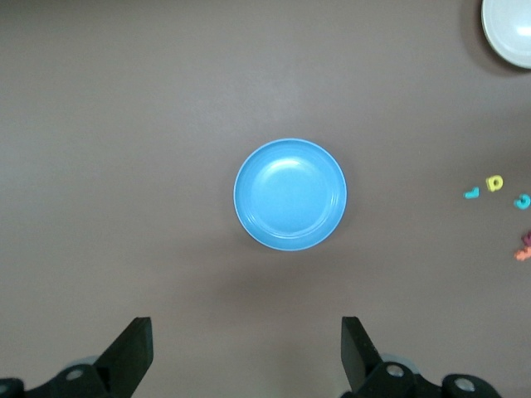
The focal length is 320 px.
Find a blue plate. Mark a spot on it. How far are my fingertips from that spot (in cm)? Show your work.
Where the fingertips would meet: pixel (247, 324), depth ≈ 16.4 cm
Blue plate: pixel (290, 195), depth ≈ 57.9 cm
Ahead = object depth − fingertip depth = 57.9 − 16.4 = 41.5 cm
Right of the fingertips ≈ 5.1 cm
Down from the fingertips ≈ -7.5 cm
Straight-line distance = √(ahead² + right² + down²) = √(41.5² + 5.1² + (-7.5)²) = 42.5 cm
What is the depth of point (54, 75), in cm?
55.1
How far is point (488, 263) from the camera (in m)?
0.605
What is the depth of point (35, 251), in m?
0.595
